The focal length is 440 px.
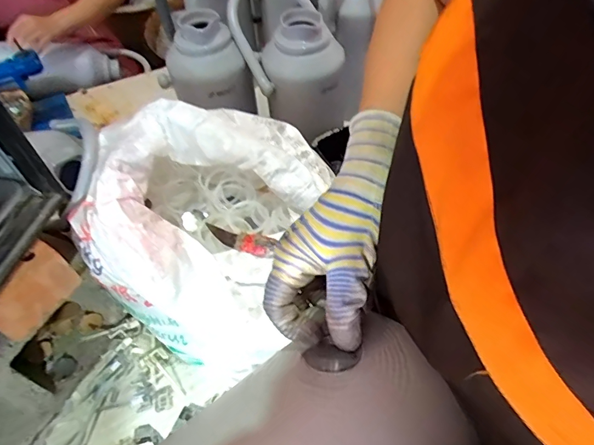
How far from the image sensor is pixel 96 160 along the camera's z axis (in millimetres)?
707

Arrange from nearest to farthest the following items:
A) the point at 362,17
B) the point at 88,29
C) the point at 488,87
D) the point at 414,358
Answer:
the point at 488,87 < the point at 414,358 < the point at 362,17 < the point at 88,29

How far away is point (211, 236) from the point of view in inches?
29.53

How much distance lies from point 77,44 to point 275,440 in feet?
4.803

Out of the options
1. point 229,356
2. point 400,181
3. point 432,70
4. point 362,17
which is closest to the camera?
point 432,70

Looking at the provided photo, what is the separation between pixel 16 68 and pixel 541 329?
126.7 centimetres

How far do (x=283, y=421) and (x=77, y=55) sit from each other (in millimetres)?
1458

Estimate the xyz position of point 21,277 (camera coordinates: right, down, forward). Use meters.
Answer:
(-0.344, 0.069, 0.569)

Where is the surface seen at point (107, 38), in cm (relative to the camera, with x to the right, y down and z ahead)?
(-64.8, -63.3, 154.5)

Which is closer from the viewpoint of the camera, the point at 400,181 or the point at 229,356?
the point at 400,181

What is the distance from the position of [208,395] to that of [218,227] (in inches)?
11.19

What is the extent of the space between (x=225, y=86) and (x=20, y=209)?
16.90 inches

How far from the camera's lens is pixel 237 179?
78.2 centimetres

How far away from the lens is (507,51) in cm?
18.6

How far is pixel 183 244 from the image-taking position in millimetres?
653

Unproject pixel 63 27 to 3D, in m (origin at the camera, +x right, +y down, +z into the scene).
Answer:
(-0.654, -0.550, 1.272)

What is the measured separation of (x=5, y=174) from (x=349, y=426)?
1.853 feet

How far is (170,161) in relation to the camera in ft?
2.576

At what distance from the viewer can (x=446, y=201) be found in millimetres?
206

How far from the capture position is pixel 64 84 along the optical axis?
141.9 centimetres

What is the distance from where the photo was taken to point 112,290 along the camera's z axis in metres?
0.681

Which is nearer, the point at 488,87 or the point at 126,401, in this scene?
the point at 488,87

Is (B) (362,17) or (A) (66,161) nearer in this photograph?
(A) (66,161)
